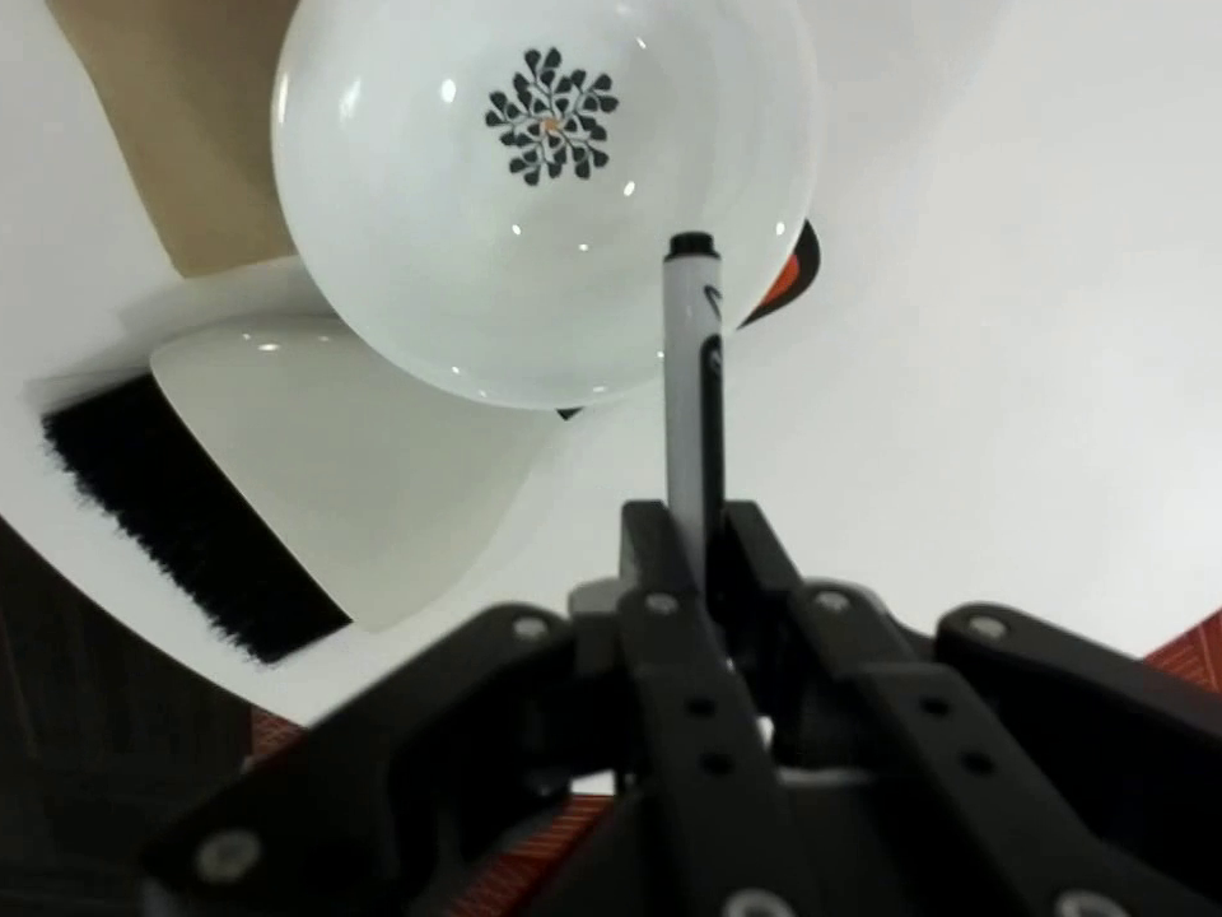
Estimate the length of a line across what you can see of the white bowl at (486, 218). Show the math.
Real size: about 13.9 cm
Edges: (283, 204), (806, 204)
Size in pixels = 806 - 283 = 523 px
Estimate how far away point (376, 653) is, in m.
0.43
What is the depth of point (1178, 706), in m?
0.10
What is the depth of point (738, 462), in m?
0.37
